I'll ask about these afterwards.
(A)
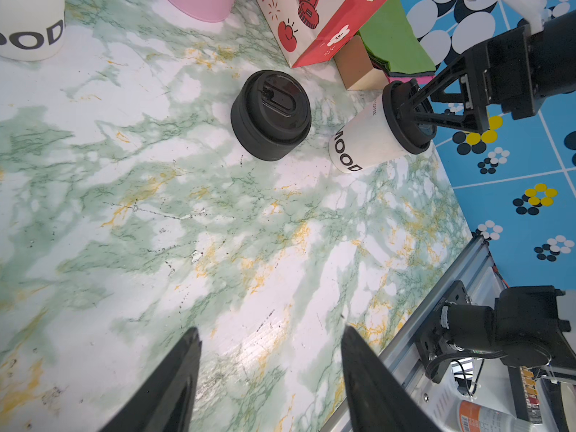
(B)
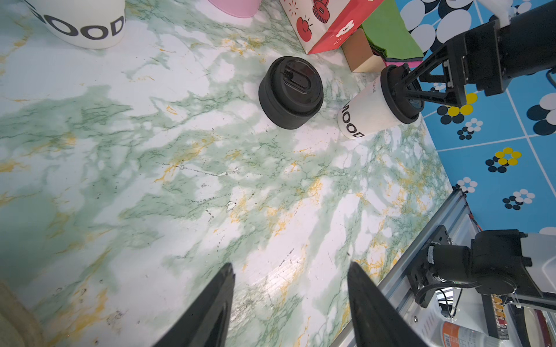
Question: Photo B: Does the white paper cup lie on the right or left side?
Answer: left

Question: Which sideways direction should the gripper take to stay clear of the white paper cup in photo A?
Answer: right

